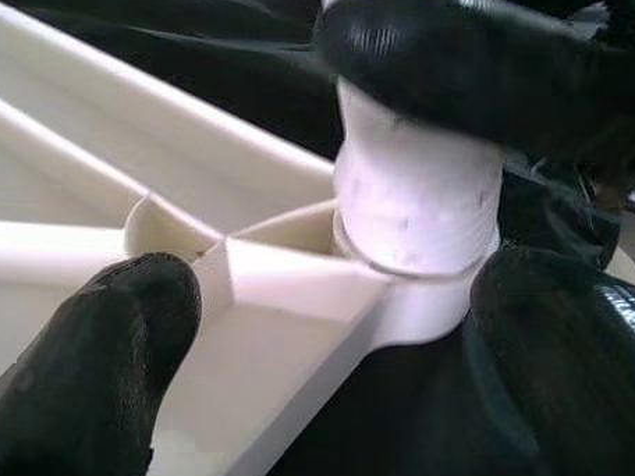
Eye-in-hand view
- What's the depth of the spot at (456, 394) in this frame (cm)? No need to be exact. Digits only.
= 17
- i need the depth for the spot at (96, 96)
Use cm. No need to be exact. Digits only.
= 26
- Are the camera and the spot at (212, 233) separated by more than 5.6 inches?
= yes
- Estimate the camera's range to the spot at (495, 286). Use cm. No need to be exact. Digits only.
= 9
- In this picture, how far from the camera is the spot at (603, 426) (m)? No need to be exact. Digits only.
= 0.07
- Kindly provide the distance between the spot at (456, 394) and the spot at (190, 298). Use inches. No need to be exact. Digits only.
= 4
